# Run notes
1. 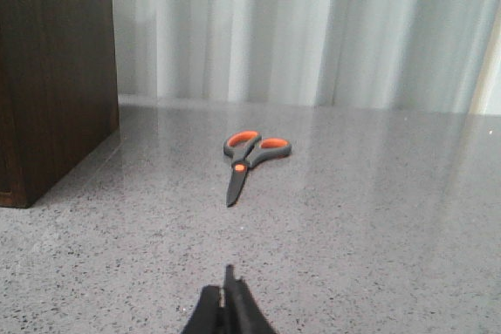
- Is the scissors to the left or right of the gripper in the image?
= right
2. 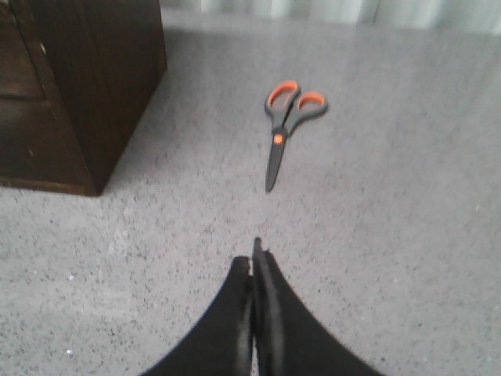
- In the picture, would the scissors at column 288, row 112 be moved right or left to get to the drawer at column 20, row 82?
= left
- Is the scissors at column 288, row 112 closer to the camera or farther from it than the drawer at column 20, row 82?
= farther
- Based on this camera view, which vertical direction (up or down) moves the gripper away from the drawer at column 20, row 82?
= down
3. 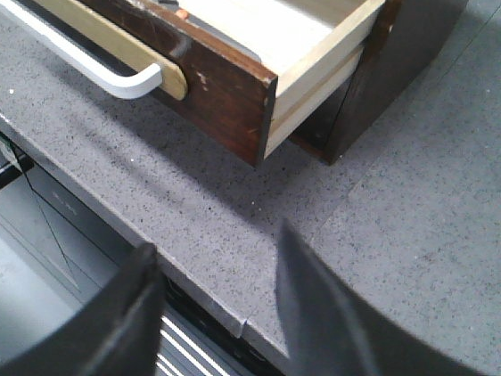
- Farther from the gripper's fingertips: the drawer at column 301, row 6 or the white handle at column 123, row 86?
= drawer
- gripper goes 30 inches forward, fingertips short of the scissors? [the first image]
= no
